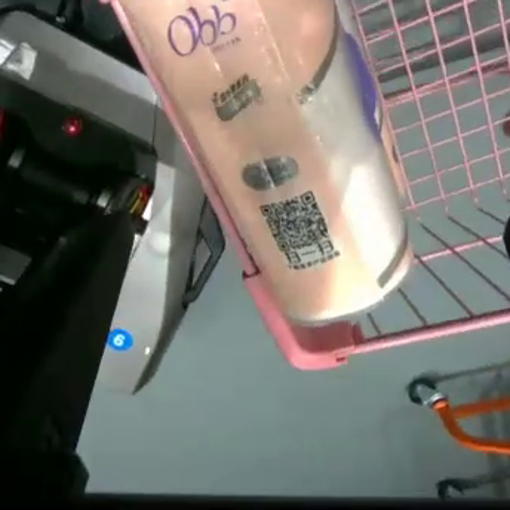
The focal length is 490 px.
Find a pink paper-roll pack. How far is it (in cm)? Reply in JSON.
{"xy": [248, 52], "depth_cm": 19.2}
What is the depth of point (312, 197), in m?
0.22
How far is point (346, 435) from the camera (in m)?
1.21
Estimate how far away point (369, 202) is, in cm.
23.2
